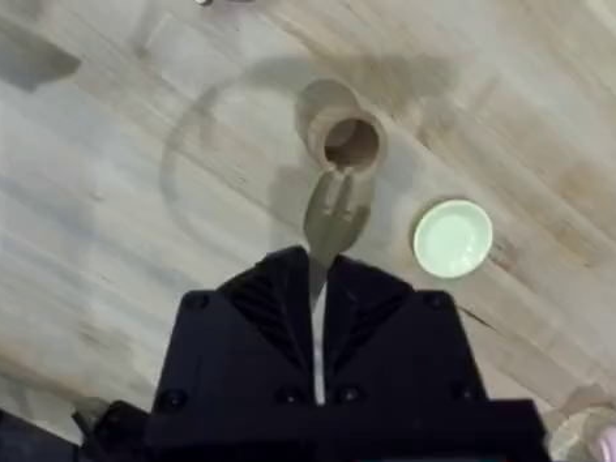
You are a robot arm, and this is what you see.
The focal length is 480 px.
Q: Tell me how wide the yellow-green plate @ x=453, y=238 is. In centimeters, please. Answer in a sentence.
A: The width of the yellow-green plate @ x=453, y=238 is 8.4 centimeters.
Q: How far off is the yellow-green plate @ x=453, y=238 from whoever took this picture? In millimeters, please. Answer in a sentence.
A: The camera sees the yellow-green plate @ x=453, y=238 at a depth of 469 millimeters.
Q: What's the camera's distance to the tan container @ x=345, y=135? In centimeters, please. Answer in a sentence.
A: Relative to the camera, the tan container @ x=345, y=135 sits at a depth of 39.9 centimeters.
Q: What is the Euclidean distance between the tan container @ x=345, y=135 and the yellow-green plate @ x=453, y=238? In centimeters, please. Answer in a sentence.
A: The distance of the tan container @ x=345, y=135 from the yellow-green plate @ x=453, y=238 is about 15.8 centimeters.
